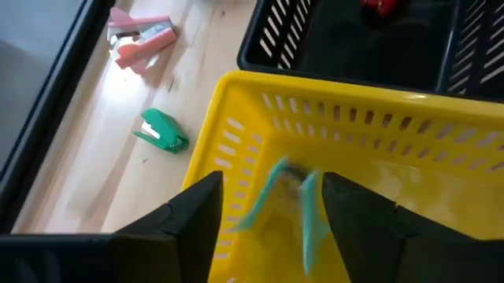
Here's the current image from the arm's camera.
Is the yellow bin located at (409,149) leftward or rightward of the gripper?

Hmm, right.

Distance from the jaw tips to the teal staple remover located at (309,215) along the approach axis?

It's 1 inch.

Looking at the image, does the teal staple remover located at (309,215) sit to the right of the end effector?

yes

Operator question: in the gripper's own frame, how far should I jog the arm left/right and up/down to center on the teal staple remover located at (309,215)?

Shift 2.1 cm right and 3.1 cm down.

